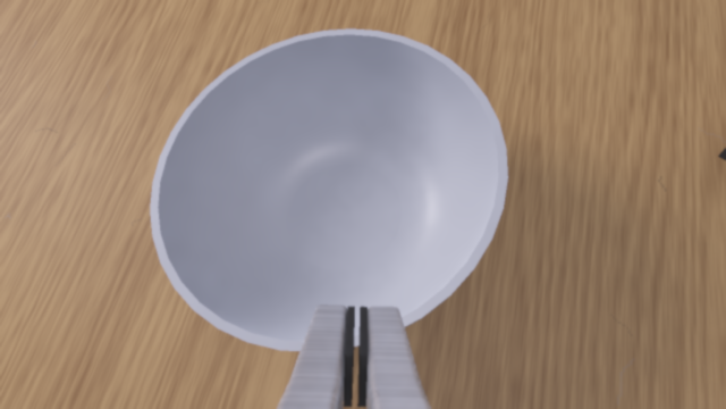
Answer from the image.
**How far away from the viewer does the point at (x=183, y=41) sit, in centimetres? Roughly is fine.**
28 cm

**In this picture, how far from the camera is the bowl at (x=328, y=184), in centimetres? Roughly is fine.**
22 cm

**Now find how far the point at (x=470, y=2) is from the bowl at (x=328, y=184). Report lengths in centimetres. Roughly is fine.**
12 cm

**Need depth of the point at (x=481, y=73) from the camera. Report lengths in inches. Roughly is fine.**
10 in

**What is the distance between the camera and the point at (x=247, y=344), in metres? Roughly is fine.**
0.20 m

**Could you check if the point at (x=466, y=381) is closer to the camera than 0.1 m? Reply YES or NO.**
NO

